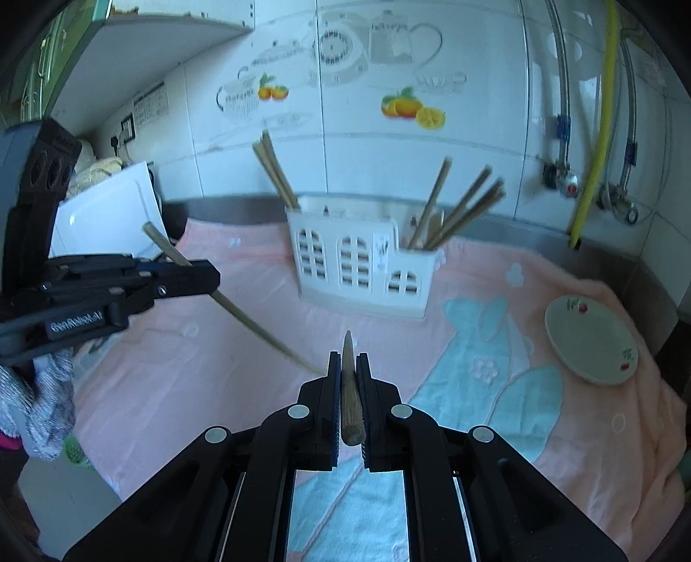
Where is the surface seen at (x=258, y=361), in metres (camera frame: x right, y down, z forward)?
(-0.106, 0.083, 0.308)

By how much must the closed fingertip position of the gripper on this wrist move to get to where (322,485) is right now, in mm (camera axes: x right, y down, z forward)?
(-21, 134, 63)

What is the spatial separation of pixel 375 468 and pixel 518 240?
0.422 meters

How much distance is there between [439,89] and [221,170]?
45.8 centimetres

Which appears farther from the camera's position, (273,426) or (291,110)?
(291,110)

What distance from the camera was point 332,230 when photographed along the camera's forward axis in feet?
1.008

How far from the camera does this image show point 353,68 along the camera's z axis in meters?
0.302

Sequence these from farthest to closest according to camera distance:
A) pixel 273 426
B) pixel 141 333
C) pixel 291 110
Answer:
pixel 291 110
pixel 141 333
pixel 273 426

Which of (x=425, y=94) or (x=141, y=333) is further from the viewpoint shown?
(x=141, y=333)

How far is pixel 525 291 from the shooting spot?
1.224ft

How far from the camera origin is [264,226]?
50.2 centimetres

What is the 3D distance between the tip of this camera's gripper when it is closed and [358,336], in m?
0.210

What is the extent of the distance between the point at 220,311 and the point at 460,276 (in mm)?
394

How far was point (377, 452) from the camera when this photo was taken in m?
0.065

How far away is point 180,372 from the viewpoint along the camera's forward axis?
290 mm

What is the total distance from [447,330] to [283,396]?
0.224 metres

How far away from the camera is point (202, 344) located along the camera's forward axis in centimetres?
33.0

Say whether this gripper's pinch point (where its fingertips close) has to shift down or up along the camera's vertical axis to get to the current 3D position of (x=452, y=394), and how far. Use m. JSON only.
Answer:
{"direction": "down", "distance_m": 0.073}

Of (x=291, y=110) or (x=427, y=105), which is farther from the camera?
(x=291, y=110)

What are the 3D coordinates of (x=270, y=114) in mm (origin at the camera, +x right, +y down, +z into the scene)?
(-134, -323, 387)

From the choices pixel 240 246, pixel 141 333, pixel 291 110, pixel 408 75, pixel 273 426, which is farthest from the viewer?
pixel 240 246

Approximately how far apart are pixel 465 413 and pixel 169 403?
1.112 ft

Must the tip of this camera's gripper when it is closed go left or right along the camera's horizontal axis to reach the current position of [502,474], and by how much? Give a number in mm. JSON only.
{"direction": "right", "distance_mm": 42}

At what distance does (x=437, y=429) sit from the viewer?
0.223ft

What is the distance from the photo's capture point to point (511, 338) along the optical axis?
0.313 m

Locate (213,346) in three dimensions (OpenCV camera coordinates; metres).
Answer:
(-0.178, 0.072, 0.327)

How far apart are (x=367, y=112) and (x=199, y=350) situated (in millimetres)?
432
